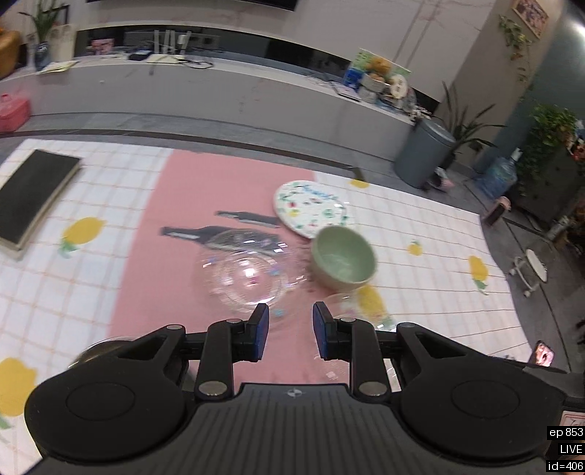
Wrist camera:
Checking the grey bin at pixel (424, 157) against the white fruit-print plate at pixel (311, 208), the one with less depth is the white fruit-print plate.
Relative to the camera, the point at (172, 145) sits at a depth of one hundred eleven centimetres.
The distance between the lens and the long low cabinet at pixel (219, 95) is one hundred twenty-two centimetres.
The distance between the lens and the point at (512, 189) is one hundred ninety-two centimetres.
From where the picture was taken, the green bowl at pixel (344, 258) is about forty centimetres away.
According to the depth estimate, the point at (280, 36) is one hundred twenty centimetres from the camera.
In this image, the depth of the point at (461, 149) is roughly one hundred eighty-eight centimetres.
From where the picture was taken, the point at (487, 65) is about one hundred twenty-four centimetres away.
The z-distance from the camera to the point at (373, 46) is one hundred twenty-five centimetres.
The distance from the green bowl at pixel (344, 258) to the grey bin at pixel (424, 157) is one hundred thirty-one centimetres.
